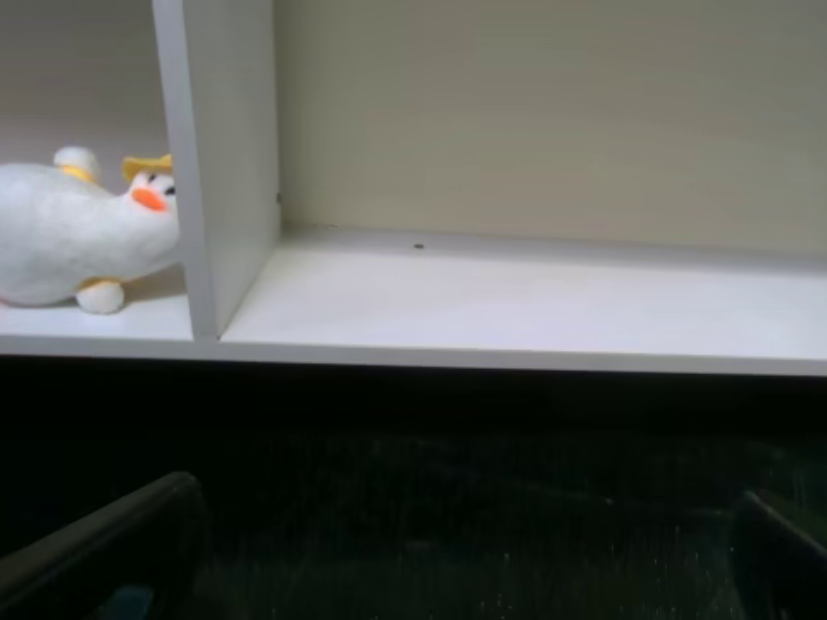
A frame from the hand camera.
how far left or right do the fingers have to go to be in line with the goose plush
21.9 centimeters left
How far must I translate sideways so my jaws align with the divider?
14.3 centimeters left
